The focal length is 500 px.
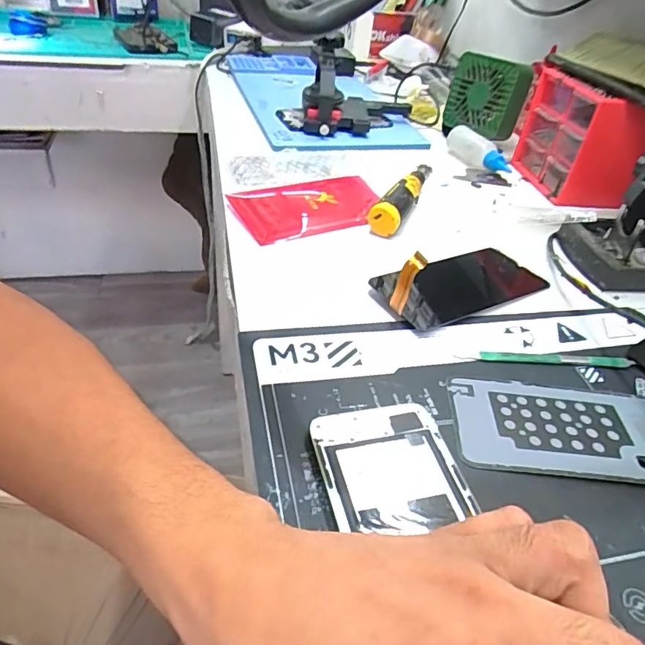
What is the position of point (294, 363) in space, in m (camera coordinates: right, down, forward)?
(-0.019, 0.028, 0.338)

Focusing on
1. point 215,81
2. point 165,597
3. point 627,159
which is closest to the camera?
point 165,597

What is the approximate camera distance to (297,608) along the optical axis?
16.0cm

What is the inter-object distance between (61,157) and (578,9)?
1196 millimetres

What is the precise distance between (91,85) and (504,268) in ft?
2.375

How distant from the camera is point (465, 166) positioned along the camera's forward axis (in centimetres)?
64.1

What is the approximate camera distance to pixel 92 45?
867 mm

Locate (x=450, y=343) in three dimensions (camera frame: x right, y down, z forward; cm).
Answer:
(9.5, 1.5, 36.9)

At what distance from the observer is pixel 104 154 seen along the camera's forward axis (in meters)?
1.299

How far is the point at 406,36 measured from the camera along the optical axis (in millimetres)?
878

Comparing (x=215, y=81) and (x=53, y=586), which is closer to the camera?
(x=53, y=586)

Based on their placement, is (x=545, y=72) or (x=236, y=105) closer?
(x=545, y=72)

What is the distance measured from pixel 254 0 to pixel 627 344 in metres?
0.351

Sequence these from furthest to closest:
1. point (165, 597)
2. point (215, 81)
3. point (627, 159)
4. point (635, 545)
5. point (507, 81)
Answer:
point (215, 81) → point (507, 81) → point (627, 159) → point (635, 545) → point (165, 597)

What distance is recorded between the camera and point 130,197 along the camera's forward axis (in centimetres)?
141.1

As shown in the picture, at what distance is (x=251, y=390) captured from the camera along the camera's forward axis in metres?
0.319

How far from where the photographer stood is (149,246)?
1.531 metres

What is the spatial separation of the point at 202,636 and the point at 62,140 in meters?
1.376

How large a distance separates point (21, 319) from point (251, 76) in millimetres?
668

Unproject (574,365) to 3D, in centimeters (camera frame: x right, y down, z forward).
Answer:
(18.4, 3.1, 36.3)

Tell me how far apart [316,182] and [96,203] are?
3.565 ft

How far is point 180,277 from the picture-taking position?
1.599 m

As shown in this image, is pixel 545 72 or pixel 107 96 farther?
pixel 107 96
